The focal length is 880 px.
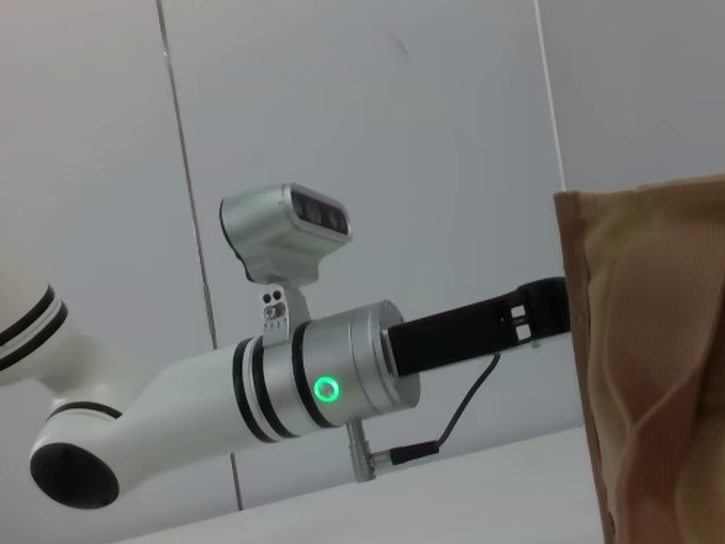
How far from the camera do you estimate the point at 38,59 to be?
80.1 centimetres

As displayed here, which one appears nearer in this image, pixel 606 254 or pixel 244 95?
pixel 606 254

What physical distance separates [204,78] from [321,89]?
114mm

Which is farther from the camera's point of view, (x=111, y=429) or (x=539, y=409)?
(x=539, y=409)

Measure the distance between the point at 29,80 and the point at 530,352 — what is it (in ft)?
1.832

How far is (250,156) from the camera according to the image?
85.3cm

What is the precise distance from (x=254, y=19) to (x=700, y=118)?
1.430 ft

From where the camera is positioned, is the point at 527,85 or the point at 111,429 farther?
the point at 527,85

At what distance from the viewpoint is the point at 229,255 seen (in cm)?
84.5

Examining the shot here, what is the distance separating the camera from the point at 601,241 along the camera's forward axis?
0.362m

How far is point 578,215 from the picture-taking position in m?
0.377

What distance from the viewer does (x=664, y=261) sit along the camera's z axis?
329mm

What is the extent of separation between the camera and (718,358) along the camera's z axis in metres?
0.301

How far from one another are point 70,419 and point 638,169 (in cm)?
61.8

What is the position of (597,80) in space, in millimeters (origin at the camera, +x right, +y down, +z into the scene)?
(240, -195, 902)

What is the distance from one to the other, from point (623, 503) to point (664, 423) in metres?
0.030

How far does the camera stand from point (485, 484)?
2.739 feet

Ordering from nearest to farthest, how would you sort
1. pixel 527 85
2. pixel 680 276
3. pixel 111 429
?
pixel 680 276
pixel 111 429
pixel 527 85

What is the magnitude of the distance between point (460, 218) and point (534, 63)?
183mm

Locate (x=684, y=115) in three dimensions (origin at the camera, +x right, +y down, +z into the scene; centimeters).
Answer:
(30.9, -15.0, 84.9)

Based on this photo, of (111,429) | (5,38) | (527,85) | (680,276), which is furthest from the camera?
(527,85)

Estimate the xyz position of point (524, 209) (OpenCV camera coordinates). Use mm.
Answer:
(171, -66, 932)

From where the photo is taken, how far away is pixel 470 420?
0.924 meters
